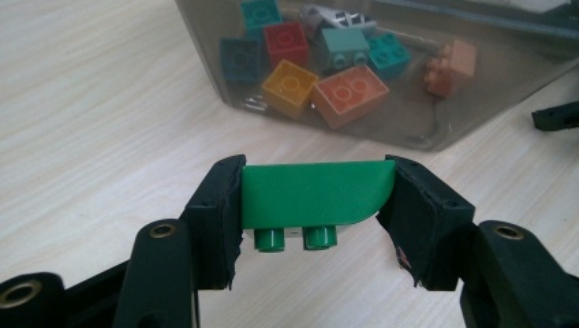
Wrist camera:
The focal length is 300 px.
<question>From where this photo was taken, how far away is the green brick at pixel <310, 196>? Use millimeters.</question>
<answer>It's 90 millimetres away.</answer>
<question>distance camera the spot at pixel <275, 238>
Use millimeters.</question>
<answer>Roughly 91 millimetres.</answer>
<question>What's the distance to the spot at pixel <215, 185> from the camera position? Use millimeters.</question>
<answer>82 millimetres or so.</answer>
